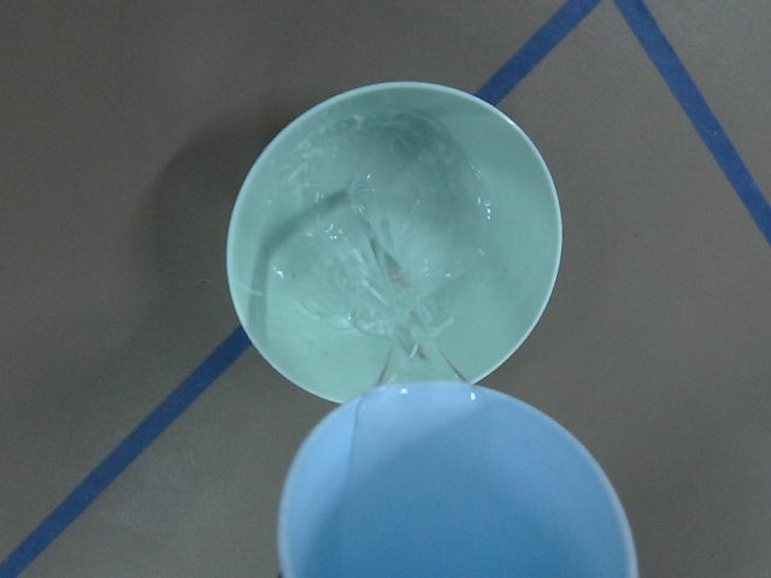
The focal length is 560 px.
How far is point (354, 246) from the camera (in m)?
0.231
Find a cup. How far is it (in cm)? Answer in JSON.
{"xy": [394, 234], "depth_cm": 23.3}
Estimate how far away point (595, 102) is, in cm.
23.5
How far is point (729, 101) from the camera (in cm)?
24.6
